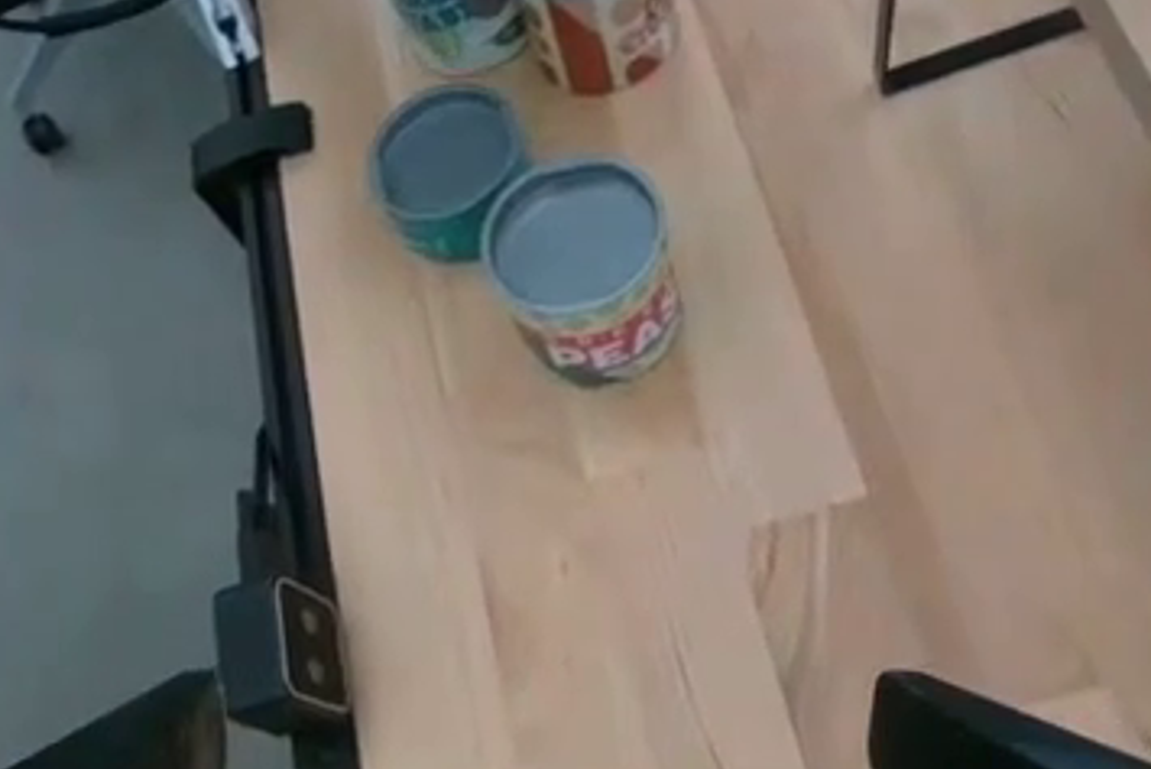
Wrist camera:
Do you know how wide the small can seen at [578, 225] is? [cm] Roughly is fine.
Just about 6 centimeters.
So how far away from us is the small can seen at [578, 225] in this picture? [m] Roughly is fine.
I'd say 0.36 meters.
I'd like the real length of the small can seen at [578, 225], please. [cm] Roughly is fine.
Somewhere around 8 centimeters.
